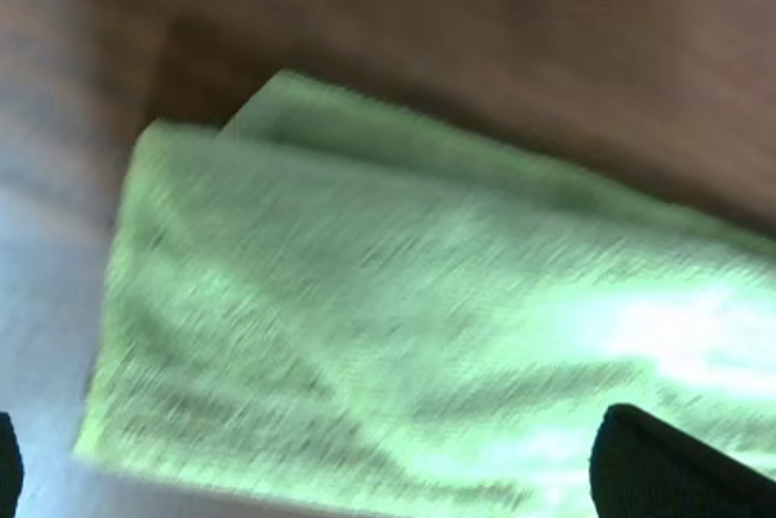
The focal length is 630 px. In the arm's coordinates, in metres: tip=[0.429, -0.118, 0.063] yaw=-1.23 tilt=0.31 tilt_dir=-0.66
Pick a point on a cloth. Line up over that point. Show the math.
Cloth: at (398, 292)
Where the gripper would land: (223, 278)
Gap right in the image ≈ 0.046 m
Gap up in the image ≈ -0.007 m
Image right, in the arm's axes = (cos(yaw), sin(yaw)) = (cos(-1.23), sin(-1.23)) = (0.334, -0.942)
Image up, in the arm's axes = (-sin(yaw), cos(yaw)) = (0.942, 0.334)
Move = gap right × image right + gap up × image up = 0.046 × (0.334, -0.942) + (-0.007) × (0.942, 0.334) = (0.009, -0.046) m
Target = tip + move = (0.429, -0.118) + (0.009, -0.046) = (0.438, -0.164) m
Length of the move = √(0.009² + (-0.046)²) = 0.047 m
Lined up before moving (within 0.02 m)? 0.047 ≥ 0.02, so no
